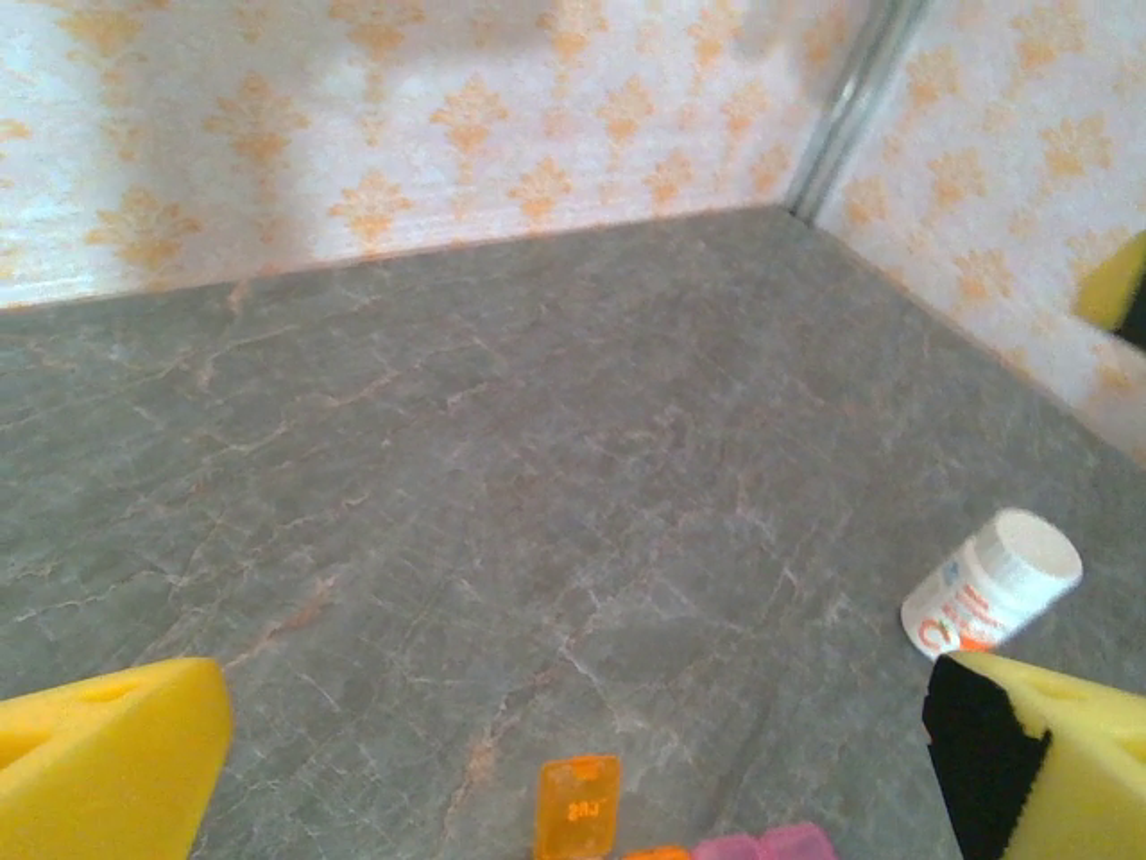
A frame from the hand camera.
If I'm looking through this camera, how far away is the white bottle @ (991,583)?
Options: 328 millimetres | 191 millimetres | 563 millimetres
328 millimetres
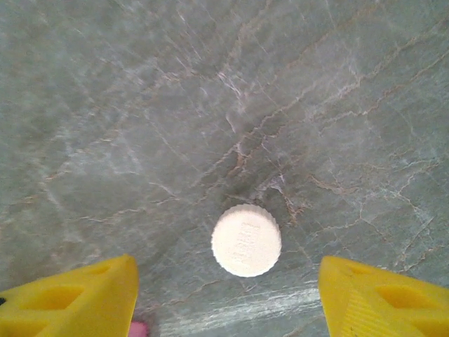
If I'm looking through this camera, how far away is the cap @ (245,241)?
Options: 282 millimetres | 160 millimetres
160 millimetres
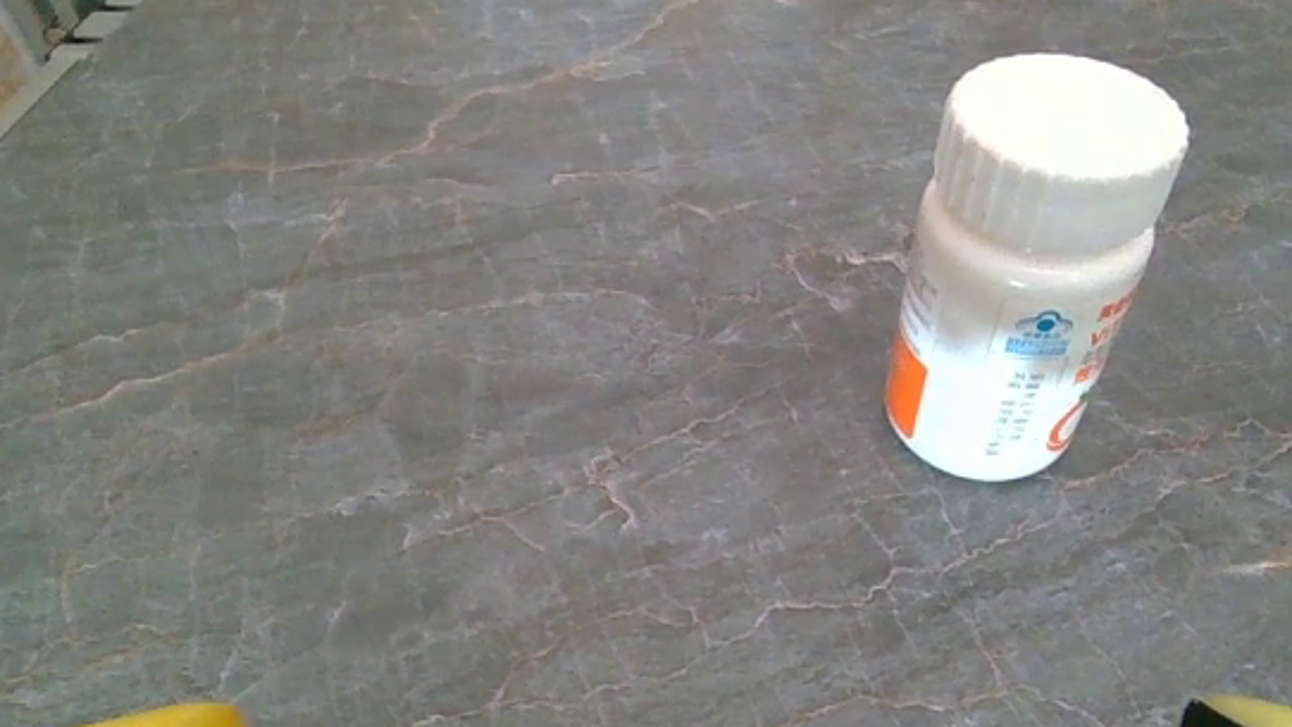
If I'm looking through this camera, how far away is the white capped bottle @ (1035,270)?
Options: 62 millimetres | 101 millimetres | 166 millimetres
166 millimetres
